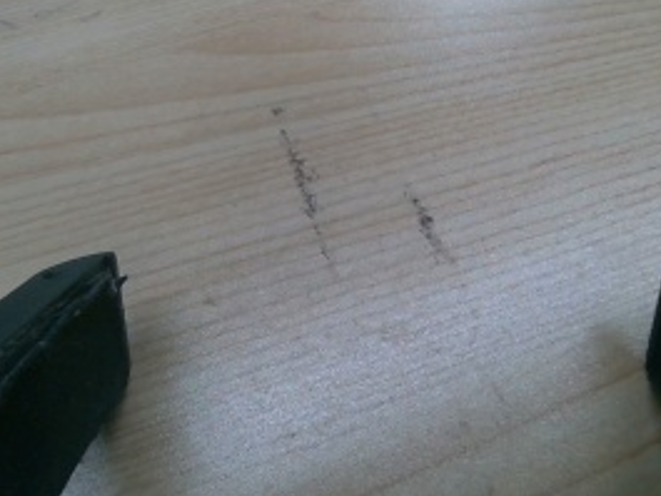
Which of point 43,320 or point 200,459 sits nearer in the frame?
point 43,320

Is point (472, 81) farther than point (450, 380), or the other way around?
point (472, 81)

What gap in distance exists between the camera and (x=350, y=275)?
0.106 m

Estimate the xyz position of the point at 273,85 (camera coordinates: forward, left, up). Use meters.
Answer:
(0.127, 0.013, 0.038)

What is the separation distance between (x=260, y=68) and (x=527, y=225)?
71mm

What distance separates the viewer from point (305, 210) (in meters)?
0.112

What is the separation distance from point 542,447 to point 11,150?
124 millimetres

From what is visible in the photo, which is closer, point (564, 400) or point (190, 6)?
point (564, 400)

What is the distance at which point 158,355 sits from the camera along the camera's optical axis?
0.099 m

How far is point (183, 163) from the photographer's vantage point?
118 millimetres

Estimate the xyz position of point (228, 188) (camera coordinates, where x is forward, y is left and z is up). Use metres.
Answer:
(0.115, 0.022, 0.013)

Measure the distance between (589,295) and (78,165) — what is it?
0.358 feet

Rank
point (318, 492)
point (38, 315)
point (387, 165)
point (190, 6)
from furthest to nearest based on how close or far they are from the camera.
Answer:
point (190, 6)
point (387, 165)
point (318, 492)
point (38, 315)

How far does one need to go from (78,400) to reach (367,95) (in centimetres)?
8.8

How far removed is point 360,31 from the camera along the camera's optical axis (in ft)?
0.440

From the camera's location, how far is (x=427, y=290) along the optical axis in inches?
4.09

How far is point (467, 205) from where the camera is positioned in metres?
0.112

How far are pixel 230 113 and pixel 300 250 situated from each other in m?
0.039

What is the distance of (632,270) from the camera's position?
0.105m

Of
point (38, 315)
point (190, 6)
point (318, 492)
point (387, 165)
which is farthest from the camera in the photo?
point (190, 6)

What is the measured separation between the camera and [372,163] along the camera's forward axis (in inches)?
4.60

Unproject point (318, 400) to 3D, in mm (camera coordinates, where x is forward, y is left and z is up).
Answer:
(95, 2, -27)

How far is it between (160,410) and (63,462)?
2.6 cm
